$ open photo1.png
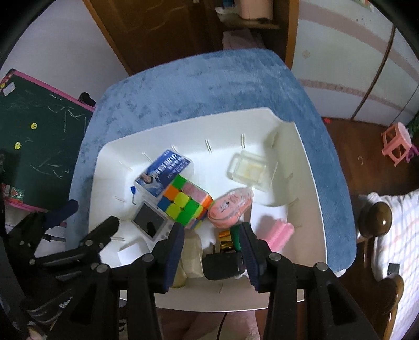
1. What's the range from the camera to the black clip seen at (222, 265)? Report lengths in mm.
About 179 mm.
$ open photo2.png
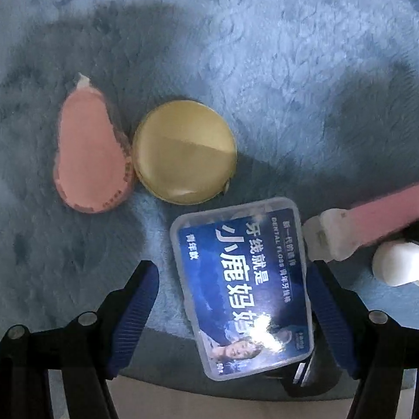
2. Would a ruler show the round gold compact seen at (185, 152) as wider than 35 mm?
Yep.
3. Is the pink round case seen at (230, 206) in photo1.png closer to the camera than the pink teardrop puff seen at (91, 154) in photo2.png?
Nope.
